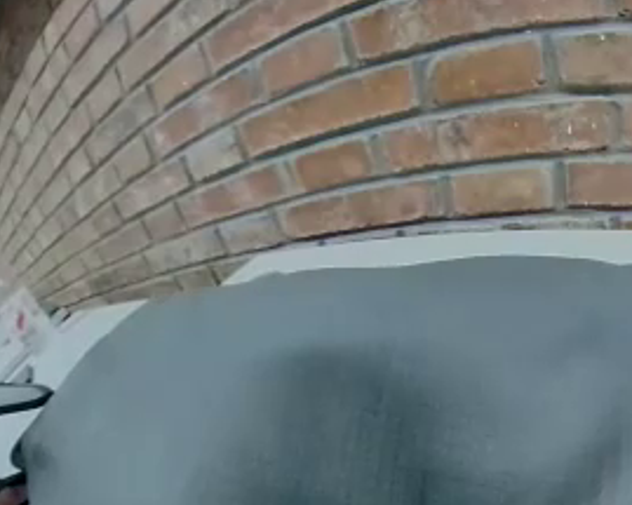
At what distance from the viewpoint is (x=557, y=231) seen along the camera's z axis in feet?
0.92

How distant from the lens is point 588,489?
72mm

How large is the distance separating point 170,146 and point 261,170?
17.2cm

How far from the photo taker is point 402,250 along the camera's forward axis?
0.36 m

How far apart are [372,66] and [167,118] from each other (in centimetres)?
31.9

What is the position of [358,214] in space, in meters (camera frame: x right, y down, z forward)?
(0.051, -0.047, 0.460)

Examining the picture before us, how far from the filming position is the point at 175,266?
720mm

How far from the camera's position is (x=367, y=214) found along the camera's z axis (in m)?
0.45

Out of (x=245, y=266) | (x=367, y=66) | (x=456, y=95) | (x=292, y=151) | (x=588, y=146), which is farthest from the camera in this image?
(x=245, y=266)

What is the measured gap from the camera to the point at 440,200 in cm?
39.2

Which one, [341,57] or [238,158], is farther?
[238,158]

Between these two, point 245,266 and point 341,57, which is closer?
point 341,57

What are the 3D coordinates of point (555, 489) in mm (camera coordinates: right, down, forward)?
(74, 73, 77)

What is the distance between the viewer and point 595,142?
0.28 meters

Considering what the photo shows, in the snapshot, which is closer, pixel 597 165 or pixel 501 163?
pixel 597 165

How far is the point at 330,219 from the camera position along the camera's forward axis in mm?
485

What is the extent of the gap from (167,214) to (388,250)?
0.44 metres

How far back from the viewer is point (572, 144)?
0.955 feet

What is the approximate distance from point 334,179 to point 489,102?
19.8cm

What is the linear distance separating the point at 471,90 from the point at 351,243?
209 millimetres

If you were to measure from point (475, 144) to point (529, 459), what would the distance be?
12.90 inches

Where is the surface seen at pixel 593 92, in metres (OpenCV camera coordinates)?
(0.227, -0.166, 0.264)

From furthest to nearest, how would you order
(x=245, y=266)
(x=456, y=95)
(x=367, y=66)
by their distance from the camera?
1. (x=245, y=266)
2. (x=367, y=66)
3. (x=456, y=95)
